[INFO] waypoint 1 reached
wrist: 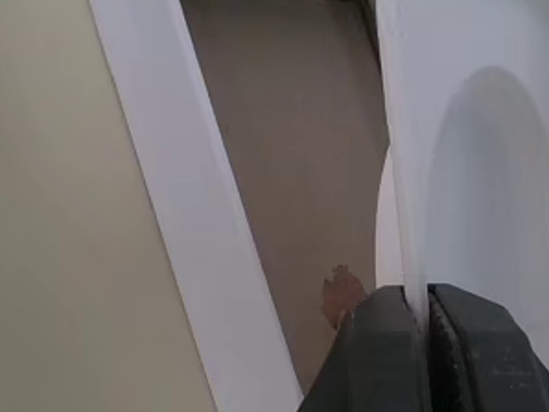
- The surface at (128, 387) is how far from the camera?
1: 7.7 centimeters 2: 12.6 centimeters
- 2
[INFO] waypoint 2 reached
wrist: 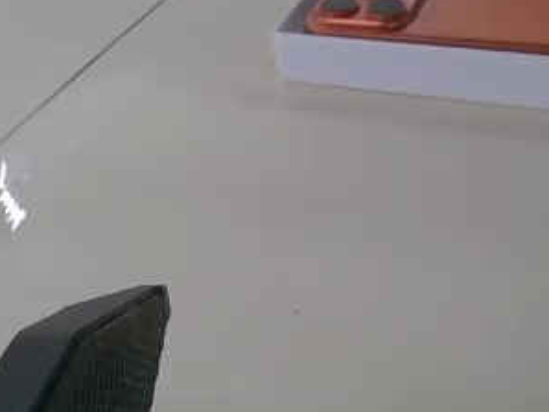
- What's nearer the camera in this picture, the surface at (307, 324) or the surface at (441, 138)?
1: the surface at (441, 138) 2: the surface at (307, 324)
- 2
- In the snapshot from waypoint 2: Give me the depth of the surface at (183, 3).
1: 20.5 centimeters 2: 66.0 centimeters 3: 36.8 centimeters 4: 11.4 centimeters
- 3
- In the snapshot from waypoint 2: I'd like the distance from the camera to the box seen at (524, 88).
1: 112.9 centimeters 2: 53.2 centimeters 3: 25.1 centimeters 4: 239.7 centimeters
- 3
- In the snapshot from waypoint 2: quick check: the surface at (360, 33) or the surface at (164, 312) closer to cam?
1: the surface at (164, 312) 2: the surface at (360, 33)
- 1
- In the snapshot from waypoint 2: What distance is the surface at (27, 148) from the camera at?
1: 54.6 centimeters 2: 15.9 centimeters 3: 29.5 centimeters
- 3
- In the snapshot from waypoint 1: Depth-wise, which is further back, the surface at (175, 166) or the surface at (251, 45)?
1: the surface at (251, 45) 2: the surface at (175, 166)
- 1
